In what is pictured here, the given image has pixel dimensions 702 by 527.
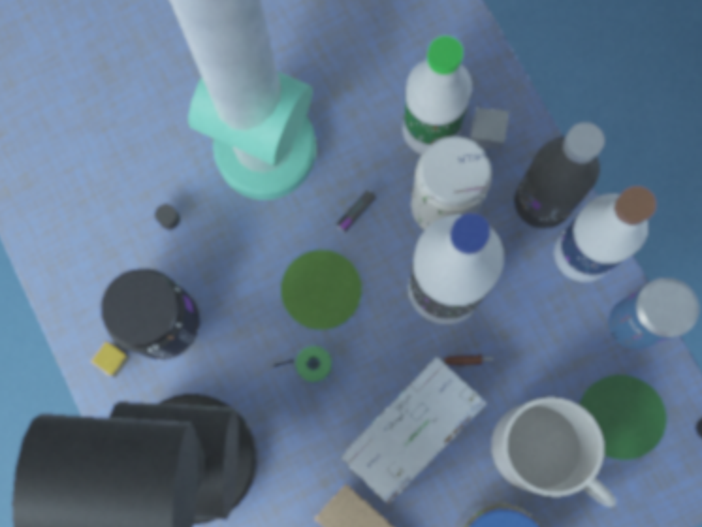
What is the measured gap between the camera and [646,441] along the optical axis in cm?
114.6

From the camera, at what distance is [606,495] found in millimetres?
1057

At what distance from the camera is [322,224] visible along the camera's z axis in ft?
3.911

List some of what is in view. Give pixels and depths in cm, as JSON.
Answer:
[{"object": "bottle", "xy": [559, 177], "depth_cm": 102.5}, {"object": "can", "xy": [654, 313], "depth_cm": 103.6}, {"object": "block", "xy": [490, 128], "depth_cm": 117.2}]

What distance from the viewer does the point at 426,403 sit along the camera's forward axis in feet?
3.555

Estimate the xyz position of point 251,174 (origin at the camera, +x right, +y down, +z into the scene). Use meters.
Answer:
(-0.105, -0.094, 1.167)

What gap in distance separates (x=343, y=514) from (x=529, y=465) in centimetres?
19.3

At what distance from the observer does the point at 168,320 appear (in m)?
1.050

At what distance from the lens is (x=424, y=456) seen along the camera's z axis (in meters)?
1.075

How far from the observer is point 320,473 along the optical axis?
3.770 ft

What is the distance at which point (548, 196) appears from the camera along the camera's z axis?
1.057 meters

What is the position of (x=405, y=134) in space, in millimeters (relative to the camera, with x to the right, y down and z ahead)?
(56, -136, 1190)

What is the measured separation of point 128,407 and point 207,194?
0.953 feet
